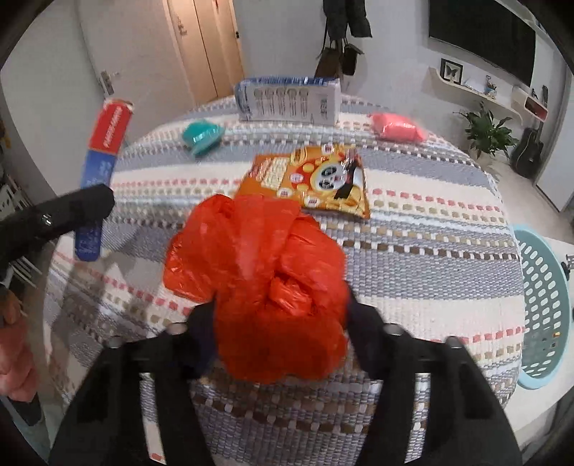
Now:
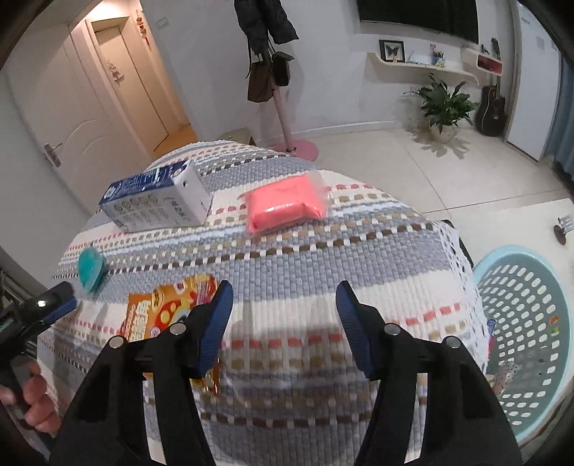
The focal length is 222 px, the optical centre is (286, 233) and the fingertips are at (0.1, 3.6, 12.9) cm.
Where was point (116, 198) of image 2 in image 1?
[262, 84]
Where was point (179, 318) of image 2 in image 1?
[324, 168]
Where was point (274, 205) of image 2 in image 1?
[399, 123]
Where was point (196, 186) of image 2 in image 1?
[339, 98]
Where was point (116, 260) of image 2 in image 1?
[233, 135]
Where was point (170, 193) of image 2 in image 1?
[327, 91]
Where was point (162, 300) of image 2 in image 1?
[304, 157]
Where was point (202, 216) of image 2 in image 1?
[335, 121]
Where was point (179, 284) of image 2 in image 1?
[327, 147]
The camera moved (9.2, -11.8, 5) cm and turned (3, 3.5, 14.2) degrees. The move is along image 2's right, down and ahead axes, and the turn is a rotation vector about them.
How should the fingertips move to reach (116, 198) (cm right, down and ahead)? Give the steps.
In image 1: (262, 84)
Lens distortion: too large to triangulate
Depth ≈ 17.8 cm
Right of the camera ≈ -17.6 cm
Down from the camera ≈ -3.6 cm
From the fingertips = (right, down, depth) - fingertips = (-17.6, -3.6, 17.8) - (0.1, 3.6, 12.9) = (-17.7, -7.2, 4.9) cm
Between the fingers? no
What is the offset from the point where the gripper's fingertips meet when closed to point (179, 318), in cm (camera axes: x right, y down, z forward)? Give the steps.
In image 1: (324, 168)
Lens distortion: too large to triangulate
Depth ≈ 14.3 cm
Right of the camera ≈ -8.0 cm
Down from the camera ≈ 6.3 cm
From the fingertips = (right, down, depth) - fingertips = (-8.0, 6.3, 14.3) - (0.1, 3.6, 12.9) = (-8.1, 2.7, 1.4) cm
Between the fingers? no
